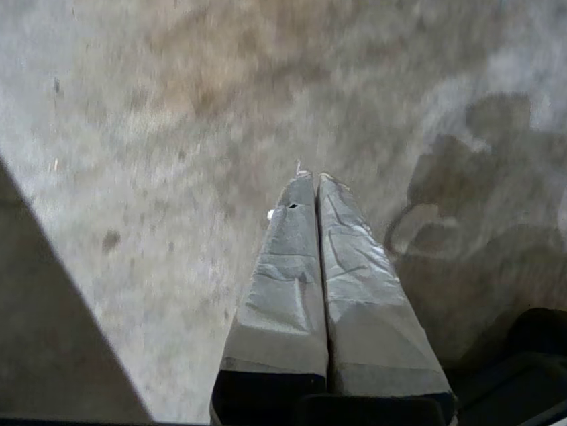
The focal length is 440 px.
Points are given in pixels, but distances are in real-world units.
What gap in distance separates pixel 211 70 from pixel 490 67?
1.052 feet

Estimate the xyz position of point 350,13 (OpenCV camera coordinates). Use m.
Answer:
(0.075, -0.226, 0.492)

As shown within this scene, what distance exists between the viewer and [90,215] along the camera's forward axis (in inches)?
20.60

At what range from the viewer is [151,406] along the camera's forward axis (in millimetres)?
554

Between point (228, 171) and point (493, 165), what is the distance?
1.027 feet

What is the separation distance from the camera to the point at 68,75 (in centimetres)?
50.1

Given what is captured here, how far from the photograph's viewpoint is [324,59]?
499 mm

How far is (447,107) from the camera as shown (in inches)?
19.97

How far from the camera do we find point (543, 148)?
514mm

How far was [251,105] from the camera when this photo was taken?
0.506 metres

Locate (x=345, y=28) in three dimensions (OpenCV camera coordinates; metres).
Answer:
(0.070, -0.210, 0.494)

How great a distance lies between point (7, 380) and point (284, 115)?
48.8 centimetres

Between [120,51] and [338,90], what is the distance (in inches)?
10.11

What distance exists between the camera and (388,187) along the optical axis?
0.520 meters

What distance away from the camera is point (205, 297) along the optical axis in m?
0.536

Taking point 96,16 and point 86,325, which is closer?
point 96,16

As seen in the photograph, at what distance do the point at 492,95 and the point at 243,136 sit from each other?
29.2 cm

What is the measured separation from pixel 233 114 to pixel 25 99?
0.248 m

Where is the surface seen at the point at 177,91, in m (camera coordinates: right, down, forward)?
(-0.124, -0.142, 0.503)

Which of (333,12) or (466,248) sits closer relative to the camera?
(333,12)

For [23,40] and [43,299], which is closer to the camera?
[23,40]
